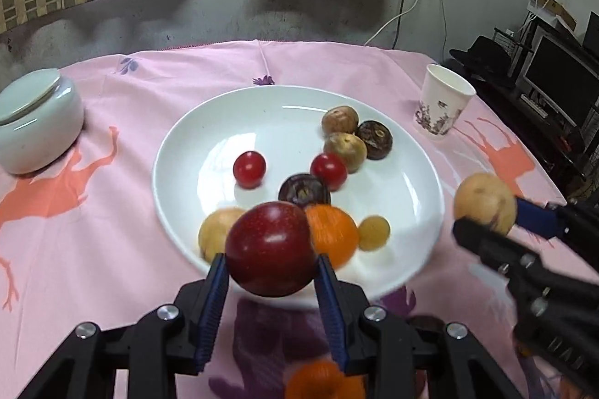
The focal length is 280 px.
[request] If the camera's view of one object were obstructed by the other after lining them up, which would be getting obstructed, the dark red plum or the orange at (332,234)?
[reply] The orange.
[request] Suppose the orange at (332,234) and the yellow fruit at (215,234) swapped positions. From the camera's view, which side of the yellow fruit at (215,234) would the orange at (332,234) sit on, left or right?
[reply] Left.
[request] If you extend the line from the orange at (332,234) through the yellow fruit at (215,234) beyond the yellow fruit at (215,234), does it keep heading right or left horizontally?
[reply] Left.
